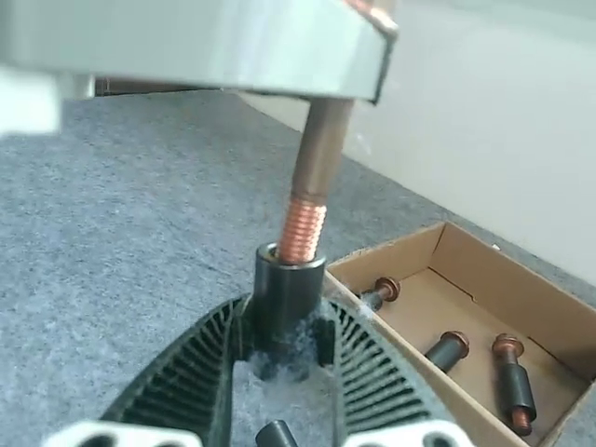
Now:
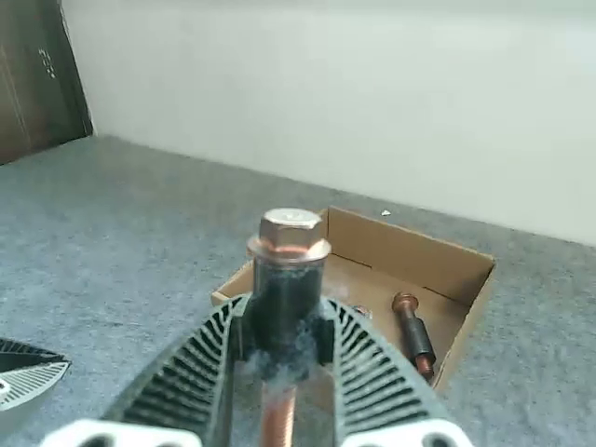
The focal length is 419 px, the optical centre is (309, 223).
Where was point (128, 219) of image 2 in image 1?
[238, 174]
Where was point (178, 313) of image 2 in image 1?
hidden
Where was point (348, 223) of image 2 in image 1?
[464, 245]
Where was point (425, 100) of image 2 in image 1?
[582, 141]
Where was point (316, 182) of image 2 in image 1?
[425, 194]
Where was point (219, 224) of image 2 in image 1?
hidden
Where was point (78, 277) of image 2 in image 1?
[184, 213]
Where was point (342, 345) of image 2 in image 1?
on the gripper
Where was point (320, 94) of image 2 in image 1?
[464, 106]
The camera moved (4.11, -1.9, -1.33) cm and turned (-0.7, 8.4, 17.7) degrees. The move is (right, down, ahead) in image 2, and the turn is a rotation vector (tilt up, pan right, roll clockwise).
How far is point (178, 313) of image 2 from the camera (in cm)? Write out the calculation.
Match in image 1: hidden, so can't triangulate
Estimated depth ≈ 34.8 cm
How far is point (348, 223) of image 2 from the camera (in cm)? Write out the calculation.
Match in image 1: (464, 245)
Lens distortion: small
With the camera's turn undone = (464, 245) rotated by (0.7, -8.4, -17.7) degrees = (397, 202)
Shift in x = 397 − 348 = 49 px
Pixels from centre = 397 − 309 = 88 px
Depth = (focal length × move right − pixels from centre × move ahead) / shift = (419 × 4.11 − 88 × (-1.33)) / 49 = (1722.09 − (-117.04)) / 49 = 1839.13 / 49 = 37.5 cm
